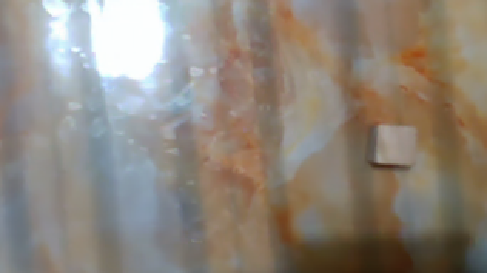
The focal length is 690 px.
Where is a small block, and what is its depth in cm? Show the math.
Location: (395, 138)
Edges: (370, 145), (415, 145)
Apparent size = 415 − 370 = 45 px
True size ≈ 2.2 cm
Distance from the camera = focal length × true size / apparent size = 690 × 2.2 / 45 = 33.7 cm
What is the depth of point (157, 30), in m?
0.363
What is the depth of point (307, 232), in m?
0.365
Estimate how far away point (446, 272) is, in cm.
36.6
